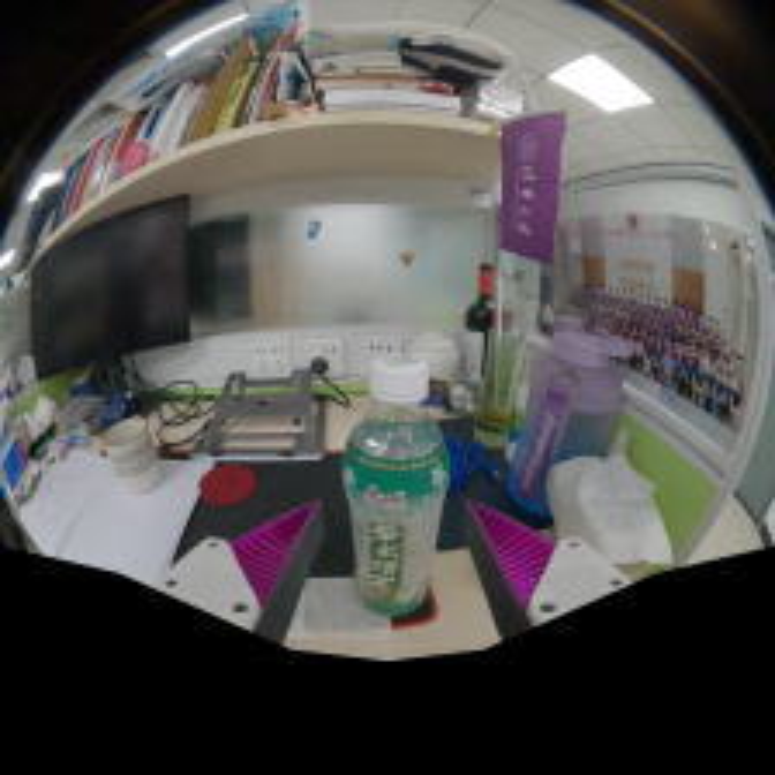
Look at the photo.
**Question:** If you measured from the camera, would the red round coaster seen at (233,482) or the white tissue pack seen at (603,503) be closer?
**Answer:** The white tissue pack

